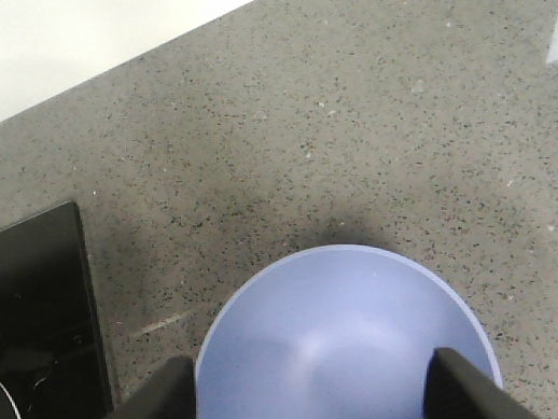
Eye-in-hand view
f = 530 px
I need the approach-axis distance from the fingertips to the light-blue bowl seen at (311, 368). Report lengths in m.

0.176 meters or so.

